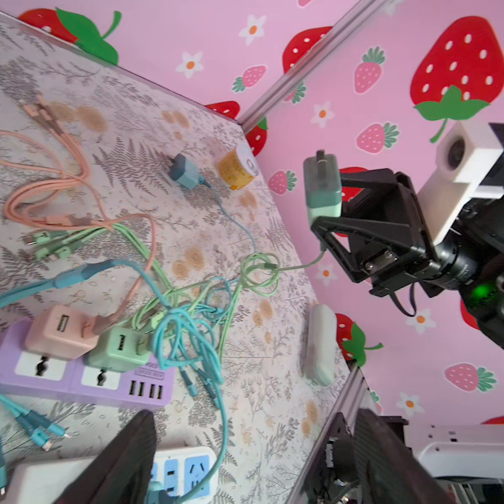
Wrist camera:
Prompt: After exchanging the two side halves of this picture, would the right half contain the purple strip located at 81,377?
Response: yes

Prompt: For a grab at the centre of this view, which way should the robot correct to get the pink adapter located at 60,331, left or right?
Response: left

